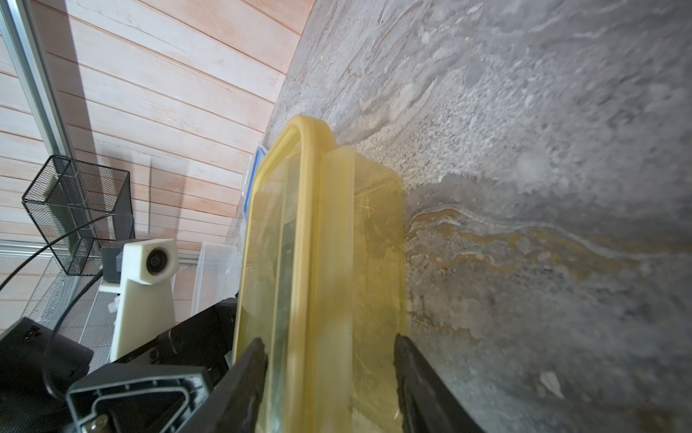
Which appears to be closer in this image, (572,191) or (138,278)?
(572,191)

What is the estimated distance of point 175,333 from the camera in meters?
0.20

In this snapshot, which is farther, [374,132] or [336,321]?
[374,132]

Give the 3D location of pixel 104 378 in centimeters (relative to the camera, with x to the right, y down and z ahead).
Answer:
(-13.2, 9.0, 14.0)

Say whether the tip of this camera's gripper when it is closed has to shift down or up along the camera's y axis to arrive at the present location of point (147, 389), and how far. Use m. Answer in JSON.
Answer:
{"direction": "down", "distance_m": 0.044}

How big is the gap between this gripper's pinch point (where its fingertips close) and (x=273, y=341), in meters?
0.04

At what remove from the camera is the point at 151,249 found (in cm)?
20.2

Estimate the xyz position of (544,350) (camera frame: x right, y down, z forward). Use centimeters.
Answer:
(7.6, 4.5, 8.6)

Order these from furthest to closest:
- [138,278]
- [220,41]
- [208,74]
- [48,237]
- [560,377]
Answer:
1. [48,237]
2. [208,74]
3. [220,41]
4. [138,278]
5. [560,377]

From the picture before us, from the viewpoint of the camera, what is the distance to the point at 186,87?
49.1 centimetres

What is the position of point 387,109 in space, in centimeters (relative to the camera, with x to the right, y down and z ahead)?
(4.1, -7.2, 18.1)

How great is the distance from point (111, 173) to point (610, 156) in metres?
0.76

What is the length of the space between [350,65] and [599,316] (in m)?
0.24

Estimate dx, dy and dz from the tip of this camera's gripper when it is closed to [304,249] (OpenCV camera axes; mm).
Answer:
(-12, -37, 4)

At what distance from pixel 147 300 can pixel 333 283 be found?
0.19 meters

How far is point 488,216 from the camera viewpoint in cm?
10.8

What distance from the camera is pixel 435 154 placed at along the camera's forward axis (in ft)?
0.45

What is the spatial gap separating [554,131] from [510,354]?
82 millimetres

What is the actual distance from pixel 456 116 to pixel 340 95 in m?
0.15

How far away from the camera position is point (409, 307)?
13.9 cm

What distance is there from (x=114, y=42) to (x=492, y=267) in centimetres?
62.1

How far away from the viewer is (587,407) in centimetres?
7.5

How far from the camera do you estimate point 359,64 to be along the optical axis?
0.735ft

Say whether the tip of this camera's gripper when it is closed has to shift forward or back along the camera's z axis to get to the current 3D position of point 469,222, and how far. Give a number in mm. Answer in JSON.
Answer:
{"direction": "forward", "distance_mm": 20}

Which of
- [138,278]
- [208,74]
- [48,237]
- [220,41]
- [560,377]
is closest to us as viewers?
[560,377]

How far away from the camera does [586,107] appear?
85 mm

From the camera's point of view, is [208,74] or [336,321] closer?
[336,321]
